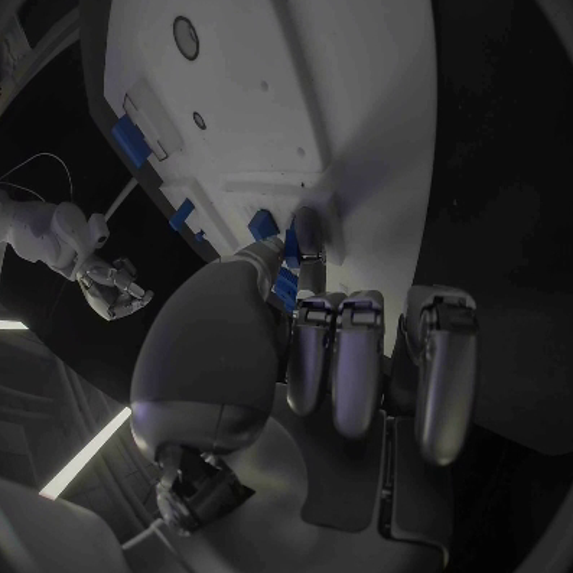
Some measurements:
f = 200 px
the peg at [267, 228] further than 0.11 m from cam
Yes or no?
Yes

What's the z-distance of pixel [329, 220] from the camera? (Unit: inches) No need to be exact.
About 4 in

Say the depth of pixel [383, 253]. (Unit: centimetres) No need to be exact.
About 12 cm

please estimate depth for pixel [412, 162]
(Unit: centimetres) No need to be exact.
About 7 cm

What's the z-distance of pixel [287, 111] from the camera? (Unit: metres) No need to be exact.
About 0.07 m

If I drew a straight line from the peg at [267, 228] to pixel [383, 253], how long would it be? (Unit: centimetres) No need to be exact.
About 9 cm

